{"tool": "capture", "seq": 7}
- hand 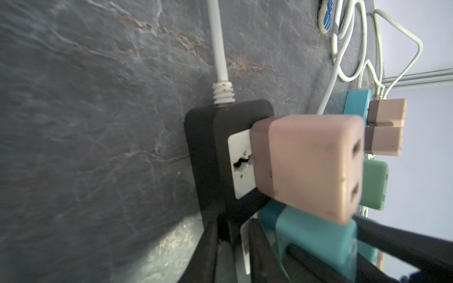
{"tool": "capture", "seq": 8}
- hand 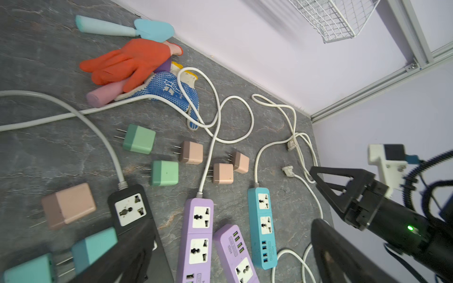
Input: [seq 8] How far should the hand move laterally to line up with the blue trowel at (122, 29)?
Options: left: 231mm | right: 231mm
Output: left: 231mm
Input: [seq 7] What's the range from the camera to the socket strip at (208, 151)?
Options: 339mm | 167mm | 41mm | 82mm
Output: 82mm
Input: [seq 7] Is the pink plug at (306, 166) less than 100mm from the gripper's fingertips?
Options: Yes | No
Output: Yes
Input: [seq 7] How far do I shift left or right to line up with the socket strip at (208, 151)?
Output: left: 10mm
